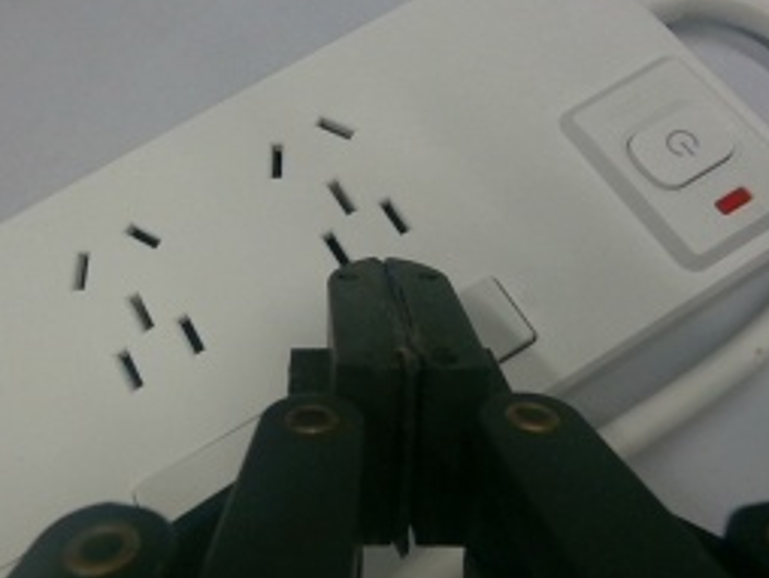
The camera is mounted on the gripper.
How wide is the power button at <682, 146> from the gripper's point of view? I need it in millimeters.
About 13mm across.

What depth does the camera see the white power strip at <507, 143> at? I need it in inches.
5.0in from the camera.

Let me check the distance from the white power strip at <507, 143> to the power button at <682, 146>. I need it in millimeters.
That's roughly 31mm.

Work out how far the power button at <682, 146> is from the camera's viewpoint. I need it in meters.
It's roughly 0.121m from the lens.

